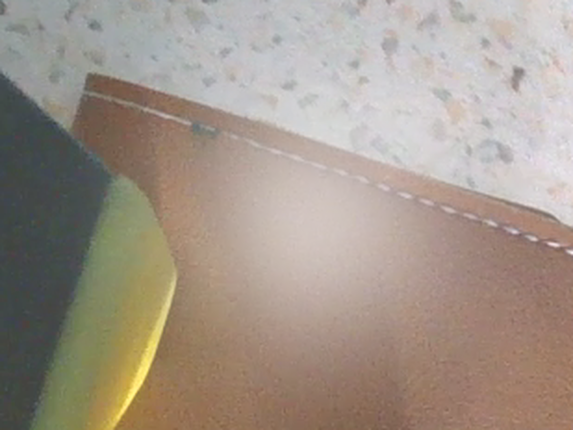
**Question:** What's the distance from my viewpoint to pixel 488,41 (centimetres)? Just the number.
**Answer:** 11.1

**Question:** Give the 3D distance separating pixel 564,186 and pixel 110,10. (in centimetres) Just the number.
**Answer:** 7.3

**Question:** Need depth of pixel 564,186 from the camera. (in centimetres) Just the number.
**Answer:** 11.0

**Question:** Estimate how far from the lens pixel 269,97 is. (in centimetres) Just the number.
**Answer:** 11.0

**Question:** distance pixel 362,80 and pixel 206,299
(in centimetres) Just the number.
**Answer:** 4.0

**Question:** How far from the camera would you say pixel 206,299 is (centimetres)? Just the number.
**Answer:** 10.0

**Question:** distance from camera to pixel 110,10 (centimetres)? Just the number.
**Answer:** 11.0

